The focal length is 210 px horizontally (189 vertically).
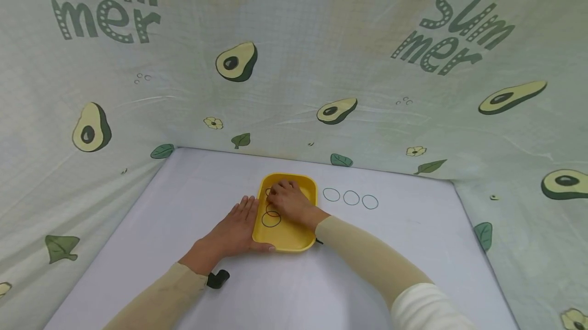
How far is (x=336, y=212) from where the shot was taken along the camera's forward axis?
2.078ft

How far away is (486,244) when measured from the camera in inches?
21.99

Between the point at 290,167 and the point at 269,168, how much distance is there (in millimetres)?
76

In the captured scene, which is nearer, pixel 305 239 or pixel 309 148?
pixel 305 239

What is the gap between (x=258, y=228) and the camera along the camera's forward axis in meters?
0.568

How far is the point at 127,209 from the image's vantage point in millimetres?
581

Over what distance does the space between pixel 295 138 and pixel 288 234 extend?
1.037ft

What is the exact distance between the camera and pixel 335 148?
67.7 centimetres

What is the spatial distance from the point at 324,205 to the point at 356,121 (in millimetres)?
290

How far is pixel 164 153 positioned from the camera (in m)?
0.686

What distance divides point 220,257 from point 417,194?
24.38 inches

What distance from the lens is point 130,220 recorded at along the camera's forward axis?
572 millimetres

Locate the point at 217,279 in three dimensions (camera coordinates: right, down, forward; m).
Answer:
(-0.155, 0.260, 0.429)

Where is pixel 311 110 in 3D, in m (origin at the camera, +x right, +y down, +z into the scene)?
(0.047, -0.159, 0.551)

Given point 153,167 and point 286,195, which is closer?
point 286,195

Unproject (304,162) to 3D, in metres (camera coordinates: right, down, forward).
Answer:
(0.040, -0.011, 0.765)

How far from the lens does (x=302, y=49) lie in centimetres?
42.6

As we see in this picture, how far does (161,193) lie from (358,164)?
2.104 ft

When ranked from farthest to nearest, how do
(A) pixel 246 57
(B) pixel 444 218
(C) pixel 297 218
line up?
1. (B) pixel 444 218
2. (C) pixel 297 218
3. (A) pixel 246 57

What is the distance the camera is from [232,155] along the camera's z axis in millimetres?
768

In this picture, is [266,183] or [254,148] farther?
[254,148]

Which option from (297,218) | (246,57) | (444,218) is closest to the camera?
(246,57)

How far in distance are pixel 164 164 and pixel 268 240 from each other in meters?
0.449
